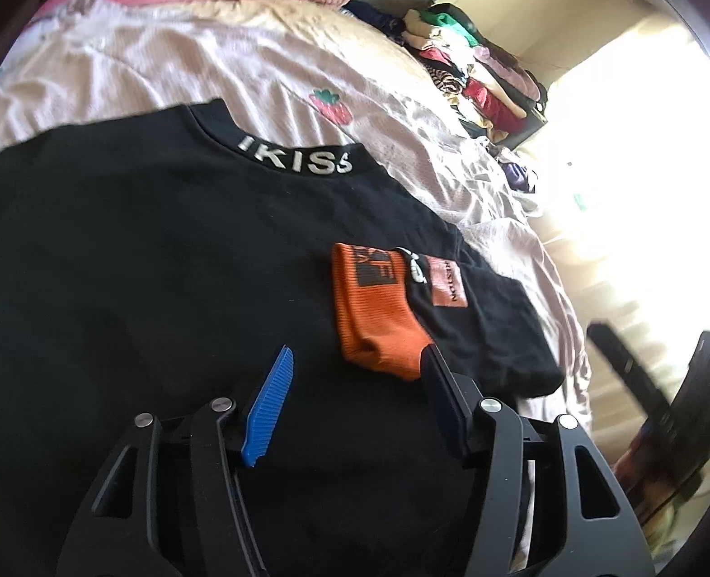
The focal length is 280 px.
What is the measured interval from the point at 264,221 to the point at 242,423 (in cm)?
11.7

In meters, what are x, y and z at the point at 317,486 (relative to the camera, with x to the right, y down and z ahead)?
(-0.018, 0.094, 0.106)

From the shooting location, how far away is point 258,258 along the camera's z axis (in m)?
0.14

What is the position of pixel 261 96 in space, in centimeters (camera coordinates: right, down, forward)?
(-8.9, -18.3, 20.9)

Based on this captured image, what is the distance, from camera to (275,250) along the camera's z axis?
15.0 cm

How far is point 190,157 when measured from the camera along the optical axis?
0.443 ft

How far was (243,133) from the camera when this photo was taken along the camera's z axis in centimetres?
16.8

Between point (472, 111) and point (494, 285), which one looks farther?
point (472, 111)

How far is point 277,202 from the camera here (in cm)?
16.3

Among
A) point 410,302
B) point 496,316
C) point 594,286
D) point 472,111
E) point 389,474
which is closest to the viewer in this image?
point 389,474

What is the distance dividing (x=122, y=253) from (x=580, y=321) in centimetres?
172.6

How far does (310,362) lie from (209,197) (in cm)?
10.7

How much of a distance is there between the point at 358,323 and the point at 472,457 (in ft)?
0.34

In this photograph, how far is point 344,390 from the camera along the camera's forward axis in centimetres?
13.8

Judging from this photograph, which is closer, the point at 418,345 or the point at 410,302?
the point at 418,345

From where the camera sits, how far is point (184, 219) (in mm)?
124

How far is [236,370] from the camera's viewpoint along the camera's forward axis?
114mm

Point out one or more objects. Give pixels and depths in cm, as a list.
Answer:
- orange cuff (373, 308): 16.8 cm
